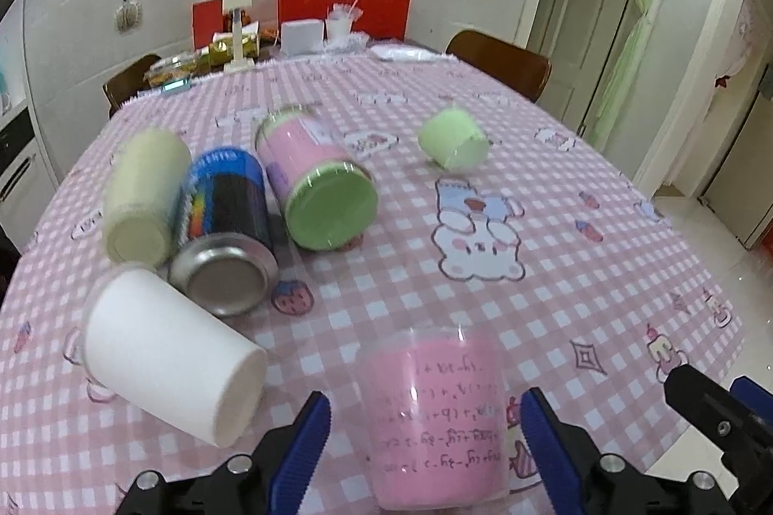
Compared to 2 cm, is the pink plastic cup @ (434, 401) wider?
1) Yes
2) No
1
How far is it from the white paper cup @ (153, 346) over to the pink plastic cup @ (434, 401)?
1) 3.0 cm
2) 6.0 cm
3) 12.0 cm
3
